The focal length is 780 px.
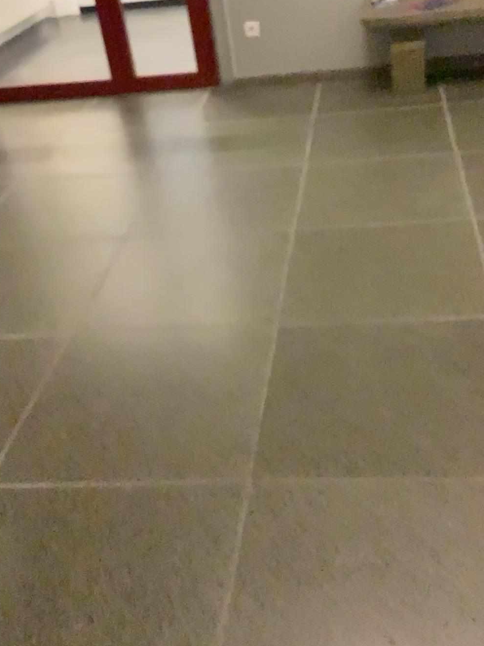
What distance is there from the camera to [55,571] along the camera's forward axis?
5.94 ft

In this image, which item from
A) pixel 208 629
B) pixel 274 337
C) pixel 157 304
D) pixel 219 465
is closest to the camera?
pixel 208 629

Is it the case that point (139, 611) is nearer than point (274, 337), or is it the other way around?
point (139, 611)

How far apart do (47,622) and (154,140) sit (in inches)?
115

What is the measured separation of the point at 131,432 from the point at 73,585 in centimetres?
50

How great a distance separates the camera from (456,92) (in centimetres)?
415

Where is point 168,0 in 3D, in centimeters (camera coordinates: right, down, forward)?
(-46, -200, 478)

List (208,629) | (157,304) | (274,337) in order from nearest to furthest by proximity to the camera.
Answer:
(208,629), (274,337), (157,304)

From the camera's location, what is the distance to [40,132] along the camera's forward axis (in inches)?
176

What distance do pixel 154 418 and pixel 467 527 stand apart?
2.97ft

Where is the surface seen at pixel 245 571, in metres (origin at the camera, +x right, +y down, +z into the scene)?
(0.01, 0.53, 1.73)

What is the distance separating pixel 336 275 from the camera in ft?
8.89

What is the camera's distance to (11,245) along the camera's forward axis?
328 cm

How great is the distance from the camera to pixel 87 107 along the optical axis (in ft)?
15.6

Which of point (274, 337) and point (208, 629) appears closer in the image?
point (208, 629)

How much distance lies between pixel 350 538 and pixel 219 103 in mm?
3300

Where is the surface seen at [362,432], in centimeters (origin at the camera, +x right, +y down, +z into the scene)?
(31, 28, 204)

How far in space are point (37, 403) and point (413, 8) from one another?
116 inches

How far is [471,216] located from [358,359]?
3.23ft

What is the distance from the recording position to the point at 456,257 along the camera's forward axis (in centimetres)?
270

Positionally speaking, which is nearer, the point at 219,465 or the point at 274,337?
the point at 219,465

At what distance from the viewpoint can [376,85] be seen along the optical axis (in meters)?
4.43

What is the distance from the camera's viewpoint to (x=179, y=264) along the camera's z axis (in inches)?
115
